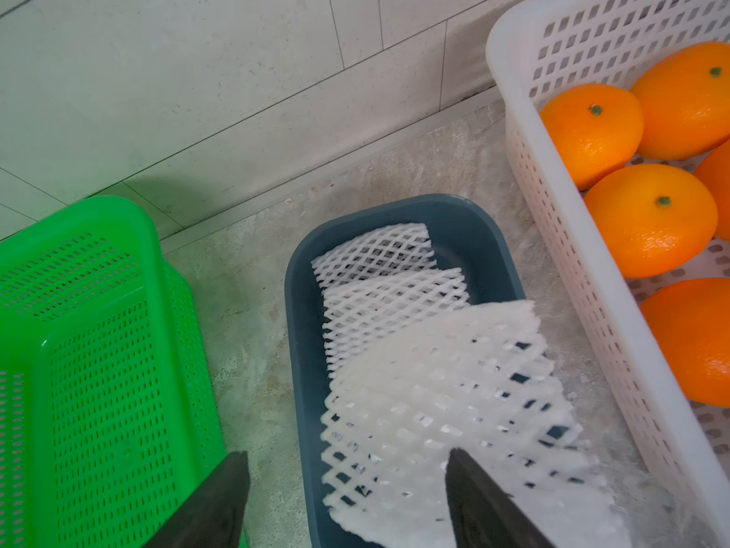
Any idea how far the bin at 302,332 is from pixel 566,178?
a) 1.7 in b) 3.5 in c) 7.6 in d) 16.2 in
c)
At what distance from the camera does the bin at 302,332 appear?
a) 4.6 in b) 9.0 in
b)
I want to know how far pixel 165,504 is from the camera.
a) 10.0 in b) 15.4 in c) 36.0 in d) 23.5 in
a)
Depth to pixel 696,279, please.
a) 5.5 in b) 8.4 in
b)
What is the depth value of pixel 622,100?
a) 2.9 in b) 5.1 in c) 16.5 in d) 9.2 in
d)
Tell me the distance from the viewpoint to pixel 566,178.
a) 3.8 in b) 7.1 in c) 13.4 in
b)
